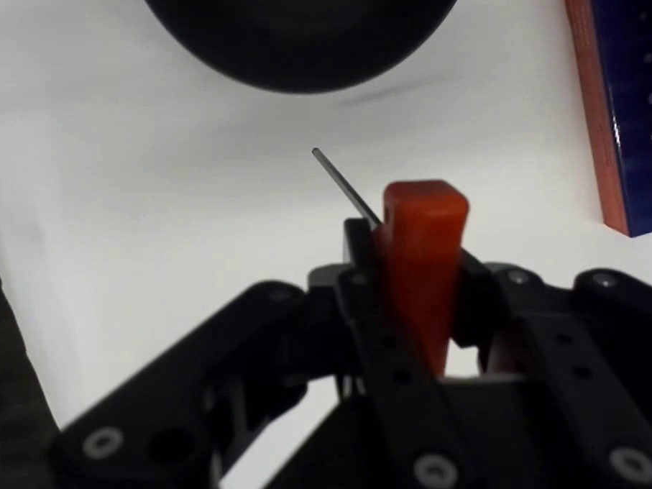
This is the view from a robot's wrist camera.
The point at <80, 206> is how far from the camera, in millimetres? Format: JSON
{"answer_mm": 378}
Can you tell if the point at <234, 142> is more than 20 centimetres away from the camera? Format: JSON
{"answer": true}
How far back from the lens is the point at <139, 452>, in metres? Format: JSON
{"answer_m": 0.077}
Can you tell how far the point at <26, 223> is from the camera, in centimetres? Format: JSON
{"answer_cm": 38.5}
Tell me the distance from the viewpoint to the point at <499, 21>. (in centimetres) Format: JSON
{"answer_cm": 33.3}
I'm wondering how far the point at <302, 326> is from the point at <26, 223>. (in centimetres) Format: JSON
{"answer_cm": 34.4}
